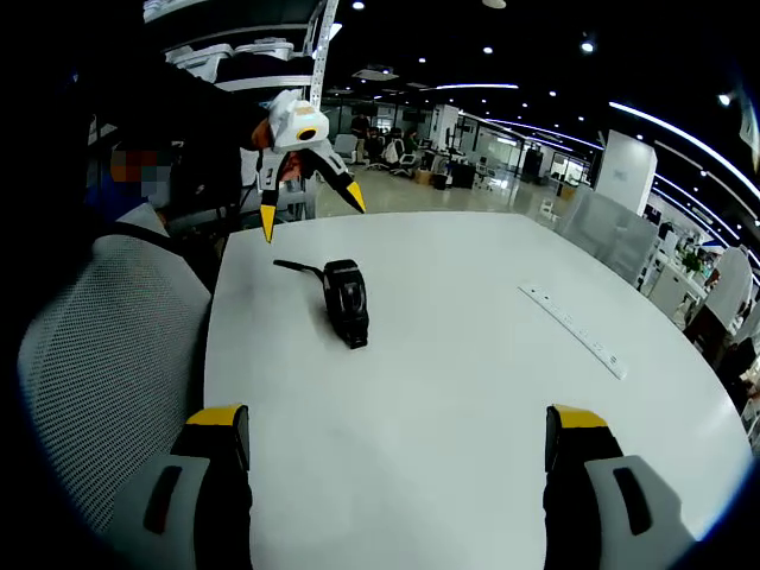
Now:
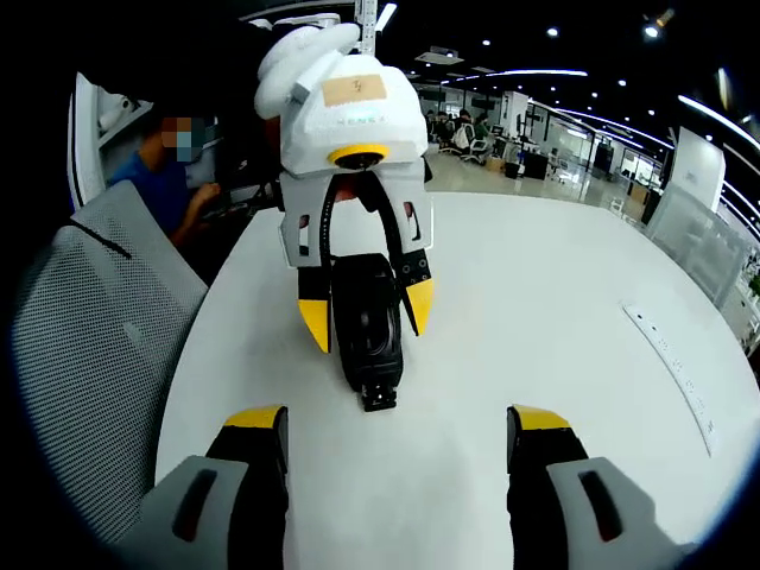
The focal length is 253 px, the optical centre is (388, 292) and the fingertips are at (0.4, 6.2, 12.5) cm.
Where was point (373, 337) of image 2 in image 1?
[355, 300]
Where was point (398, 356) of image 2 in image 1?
[366, 314]
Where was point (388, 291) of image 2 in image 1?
[358, 277]
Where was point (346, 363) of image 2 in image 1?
[335, 322]
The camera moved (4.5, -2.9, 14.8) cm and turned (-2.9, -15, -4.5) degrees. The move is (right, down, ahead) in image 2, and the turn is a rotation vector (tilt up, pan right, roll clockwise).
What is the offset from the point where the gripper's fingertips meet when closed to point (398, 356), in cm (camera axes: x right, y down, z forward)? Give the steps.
Match in image 1: (366, 314)
Lens distortion: small
Without the rotation = (366, 314) rotated by (2.9, 15, 4.5) degrees = (431, 302)
Parallax in y = 302 - 356 = -54 px
Pixels from centre = 302 - 292 = 10 px
Depth = (focal length · move down - pixels from centre · move ahead) / parallax = (253 · (-2.9) - 10 · 14.8) / (-54) = (-733.7 - 148) / (-54) = -881.7 / (-54) = 16.3 cm
Right of the camera ≈ 0.6 cm
Down from the camera ≈ 4.3 cm
Offset = (right, down, depth) - fingertips = (0.6, 4.3, 16.3) - (0.4, 6.2, 12.5) = (0.2, -1.9, 3.8) cm
Between the fingers? no
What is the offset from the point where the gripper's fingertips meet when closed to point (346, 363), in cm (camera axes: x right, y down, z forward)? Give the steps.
Match in image 1: (335, 322)
Lens distortion: small
Without the rotation = (335, 322) rotated by (2.9, 15, 4.5) degrees = (400, 307)
Parallax in y = 307 - 363 = -56 px
Pixels from centre = 307 - 292 = 15 px
Depth = (focal length · move down - pixels from centre · move ahead) / parallax = (253 · (-2.9) - 15 · 14.8) / (-56) = (-733.7 - 222) / (-56) = -955.7 / (-56) = 17.1 cm
Right of the camera ≈ -3.0 cm
Down from the camera ≈ 5.0 cm
Offset = (right, down, depth) - fingertips = (-3.0, 5.0, 17.1) - (0.4, 6.2, 12.5) = (-3.4, -1.2, 4.6) cm
Between the fingers? no
